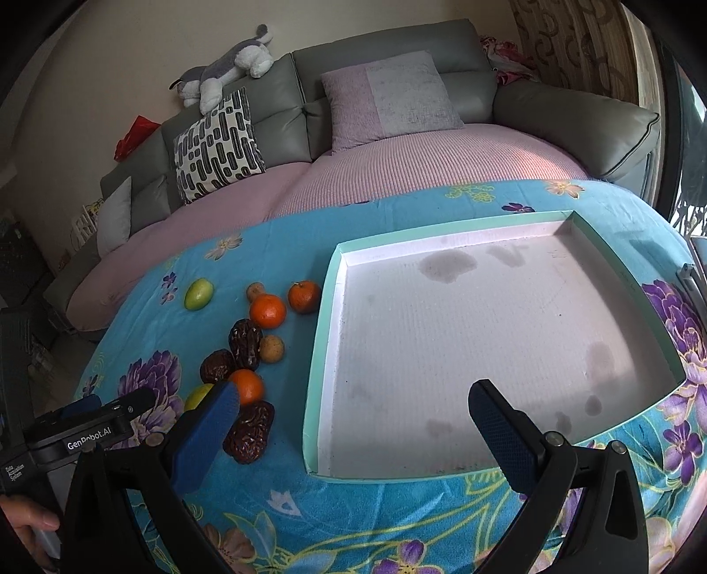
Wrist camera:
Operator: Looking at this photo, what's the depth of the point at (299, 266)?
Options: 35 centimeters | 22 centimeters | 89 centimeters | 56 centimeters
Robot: 35 centimeters
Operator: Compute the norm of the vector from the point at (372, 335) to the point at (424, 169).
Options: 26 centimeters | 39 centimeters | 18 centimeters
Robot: 39 centimeters
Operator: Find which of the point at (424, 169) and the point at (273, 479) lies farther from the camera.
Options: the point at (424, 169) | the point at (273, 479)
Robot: the point at (424, 169)
